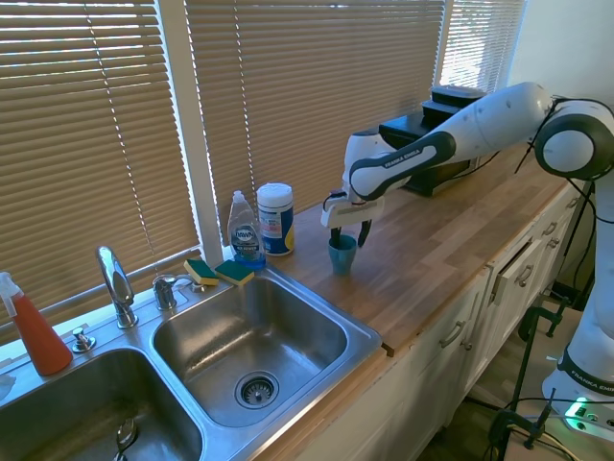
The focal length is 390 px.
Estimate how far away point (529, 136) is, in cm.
72.3
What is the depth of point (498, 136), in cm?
72.7
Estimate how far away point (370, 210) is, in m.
1.09
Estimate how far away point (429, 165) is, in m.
0.79
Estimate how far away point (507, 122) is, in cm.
70.5
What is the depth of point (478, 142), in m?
0.75
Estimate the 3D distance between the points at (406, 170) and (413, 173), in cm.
1.5
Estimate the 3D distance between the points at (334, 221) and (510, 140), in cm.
46.4
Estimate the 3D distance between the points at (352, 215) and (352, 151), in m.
0.18
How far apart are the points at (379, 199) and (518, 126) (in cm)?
42.9
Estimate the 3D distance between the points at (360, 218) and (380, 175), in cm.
25.2
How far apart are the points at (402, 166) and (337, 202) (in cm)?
24.3
